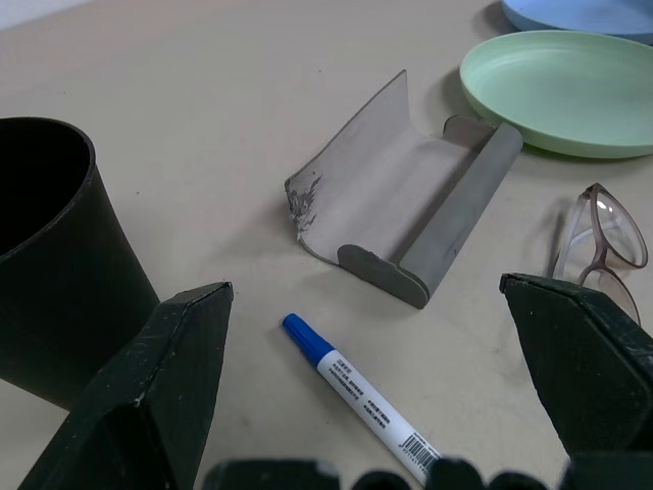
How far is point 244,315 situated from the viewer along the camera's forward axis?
22.3cm

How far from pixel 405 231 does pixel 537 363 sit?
0.161 metres

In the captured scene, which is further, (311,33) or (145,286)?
(311,33)

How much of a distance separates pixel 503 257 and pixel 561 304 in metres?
0.173

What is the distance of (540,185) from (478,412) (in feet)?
0.545

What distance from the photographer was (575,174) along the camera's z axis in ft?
0.915

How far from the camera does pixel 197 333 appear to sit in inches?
3.05

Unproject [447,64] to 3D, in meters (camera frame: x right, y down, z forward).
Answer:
(0.115, -0.178, 0.382)

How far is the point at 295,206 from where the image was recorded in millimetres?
227

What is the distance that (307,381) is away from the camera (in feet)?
0.655

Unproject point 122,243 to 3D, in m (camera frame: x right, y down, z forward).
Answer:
(-0.079, -0.002, 0.154)

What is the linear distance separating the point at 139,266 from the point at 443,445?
0.516 feet

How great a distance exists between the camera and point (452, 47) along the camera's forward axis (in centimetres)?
40.4

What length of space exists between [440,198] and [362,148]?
0.061 m

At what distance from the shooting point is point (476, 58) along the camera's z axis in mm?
350

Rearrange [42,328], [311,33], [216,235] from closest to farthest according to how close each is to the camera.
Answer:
[42,328] → [216,235] → [311,33]

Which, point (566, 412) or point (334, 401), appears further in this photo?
point (334, 401)

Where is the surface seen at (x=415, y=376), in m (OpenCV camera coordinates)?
(0.044, 0.063, 0.200)

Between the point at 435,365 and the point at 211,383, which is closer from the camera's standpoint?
the point at 211,383

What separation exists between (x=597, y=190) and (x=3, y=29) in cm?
63.8

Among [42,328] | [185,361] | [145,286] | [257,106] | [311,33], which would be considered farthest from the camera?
[311,33]

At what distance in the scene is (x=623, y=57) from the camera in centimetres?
35.5

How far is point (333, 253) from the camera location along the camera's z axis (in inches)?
9.47
